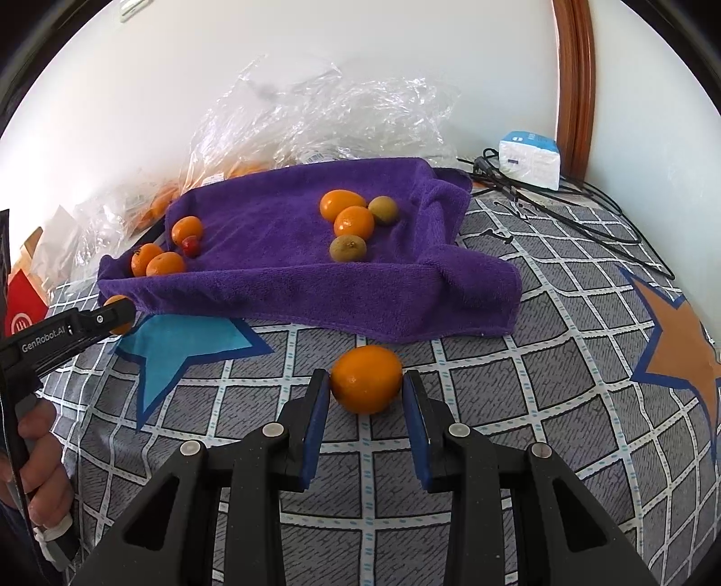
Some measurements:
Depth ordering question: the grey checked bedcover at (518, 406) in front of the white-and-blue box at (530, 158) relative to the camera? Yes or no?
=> Yes.
